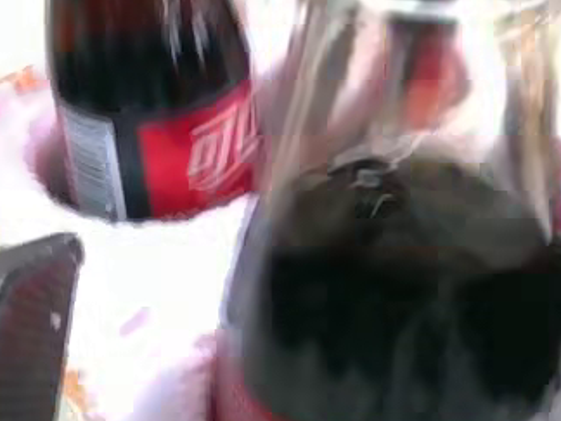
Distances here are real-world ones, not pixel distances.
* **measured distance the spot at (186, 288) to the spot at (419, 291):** 6.4 centimetres
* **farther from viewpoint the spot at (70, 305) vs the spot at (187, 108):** The spot at (187, 108)
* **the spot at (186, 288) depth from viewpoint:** 13.9 centimetres
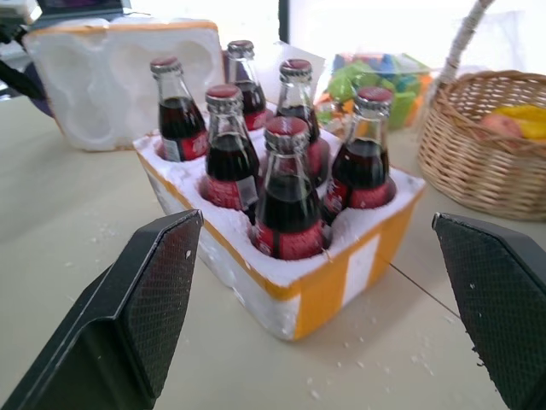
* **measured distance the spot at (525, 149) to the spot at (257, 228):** 28.8 centimetres
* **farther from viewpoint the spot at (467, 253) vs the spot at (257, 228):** The spot at (257, 228)
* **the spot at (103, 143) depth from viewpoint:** 50.6 centimetres
